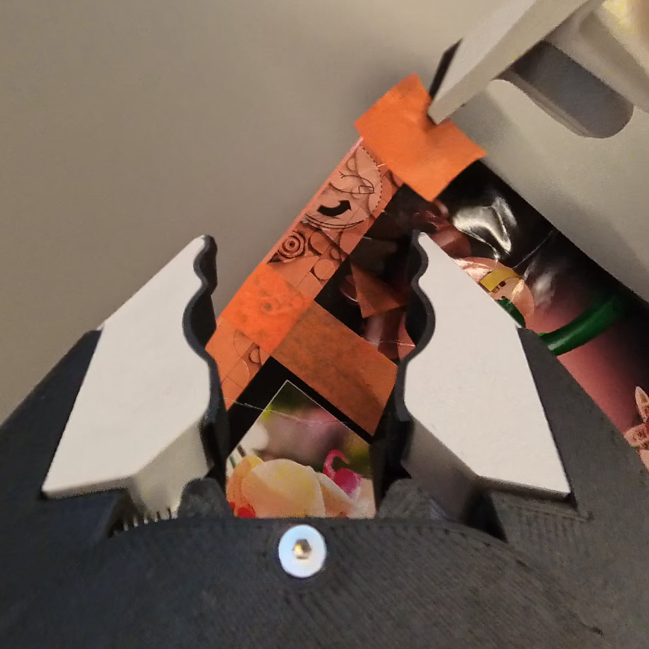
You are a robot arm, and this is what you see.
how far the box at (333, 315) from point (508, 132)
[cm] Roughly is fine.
17

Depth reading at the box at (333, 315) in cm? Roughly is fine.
15

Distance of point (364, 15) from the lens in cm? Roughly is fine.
22

